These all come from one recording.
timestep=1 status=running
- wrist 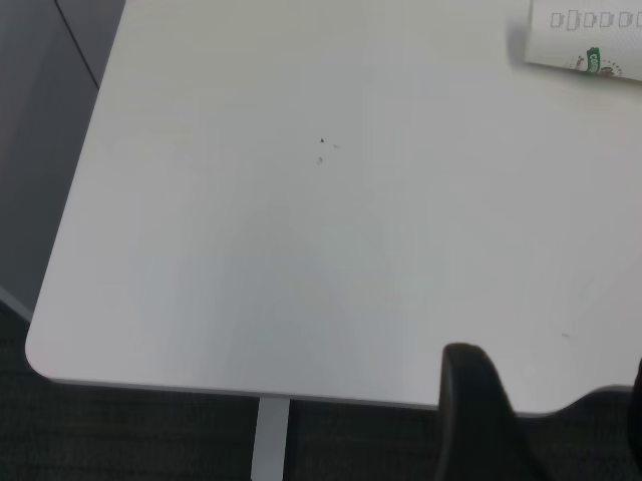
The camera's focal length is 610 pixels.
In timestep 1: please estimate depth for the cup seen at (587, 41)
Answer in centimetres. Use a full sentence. The distance from the camera to the cup seen at (587, 41) is 55.8 cm.
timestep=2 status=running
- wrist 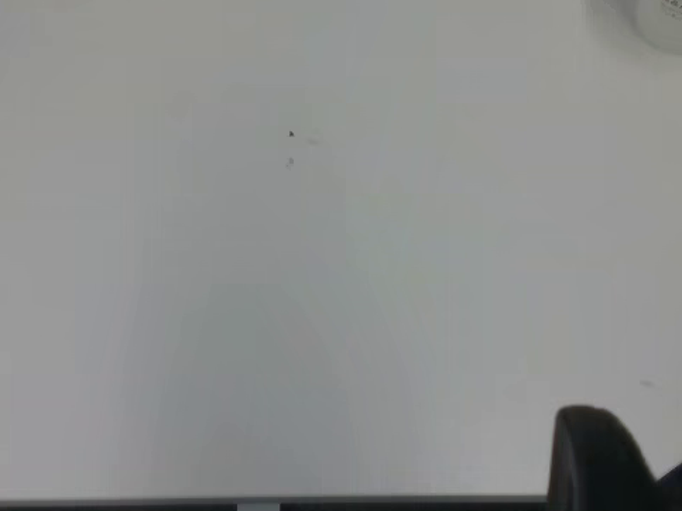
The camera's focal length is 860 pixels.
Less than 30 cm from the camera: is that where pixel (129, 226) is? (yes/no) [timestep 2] no
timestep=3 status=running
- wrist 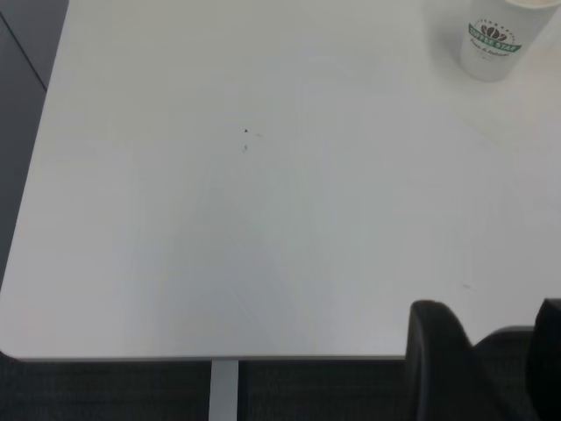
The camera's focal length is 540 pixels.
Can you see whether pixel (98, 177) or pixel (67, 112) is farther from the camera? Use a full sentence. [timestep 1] Between pixel (98, 177) and pixel (67, 112), the greater distance from the camera belongs to pixel (67, 112).
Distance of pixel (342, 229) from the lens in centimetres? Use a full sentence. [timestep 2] Along the camera's viewing axis, pixel (342, 229) is 54.2 cm out.
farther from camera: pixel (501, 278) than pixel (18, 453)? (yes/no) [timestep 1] no
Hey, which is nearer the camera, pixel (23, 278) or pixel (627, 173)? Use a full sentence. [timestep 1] Between pixel (23, 278) and pixel (627, 173), the one more in the foreground is pixel (627, 173).
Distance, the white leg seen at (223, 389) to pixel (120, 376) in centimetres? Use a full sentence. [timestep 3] Going straight from the white leg seen at (223, 389) to pixel (120, 376) covers 24.7 cm.
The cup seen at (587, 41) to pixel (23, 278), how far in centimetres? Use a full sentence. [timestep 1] The direct distance between the cup seen at (587, 41) and pixel (23, 278) works out to 86.9 cm.
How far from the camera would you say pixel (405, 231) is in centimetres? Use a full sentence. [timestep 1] The distance from the camera to pixel (405, 231) is 53.2 cm.
